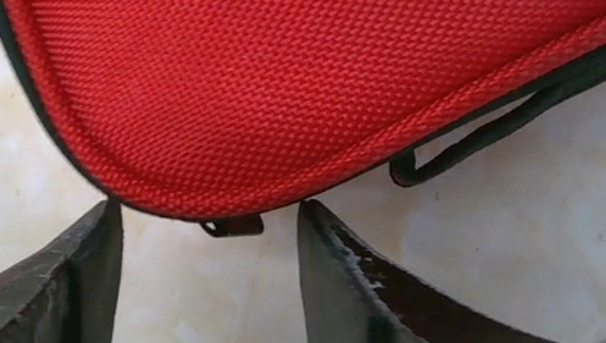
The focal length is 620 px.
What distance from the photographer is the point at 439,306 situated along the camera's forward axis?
0.304 feet

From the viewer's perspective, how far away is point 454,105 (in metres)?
0.117

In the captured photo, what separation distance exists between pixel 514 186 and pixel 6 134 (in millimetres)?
178

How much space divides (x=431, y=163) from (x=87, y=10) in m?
0.128

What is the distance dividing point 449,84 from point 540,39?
18 mm

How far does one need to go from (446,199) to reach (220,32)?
11.7 cm

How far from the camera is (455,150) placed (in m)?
0.212

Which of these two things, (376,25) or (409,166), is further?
(409,166)

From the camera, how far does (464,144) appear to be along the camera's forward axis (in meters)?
0.212

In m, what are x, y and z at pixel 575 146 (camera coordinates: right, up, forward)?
(0.087, 0.009, 0.211)

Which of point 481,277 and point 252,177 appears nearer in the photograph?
point 252,177

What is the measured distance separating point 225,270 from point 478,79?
122 millimetres

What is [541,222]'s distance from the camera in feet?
0.690

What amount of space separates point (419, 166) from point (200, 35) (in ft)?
0.368

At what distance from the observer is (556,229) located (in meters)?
0.210

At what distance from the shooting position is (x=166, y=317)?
21.2cm

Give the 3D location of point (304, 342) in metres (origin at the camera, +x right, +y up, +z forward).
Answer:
(0.000, -0.056, 0.210)

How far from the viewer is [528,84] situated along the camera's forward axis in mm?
119

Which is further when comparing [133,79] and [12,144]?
[12,144]

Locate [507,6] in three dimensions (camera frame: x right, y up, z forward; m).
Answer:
(0.037, 0.030, 0.116)

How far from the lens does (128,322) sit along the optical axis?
21.3 cm
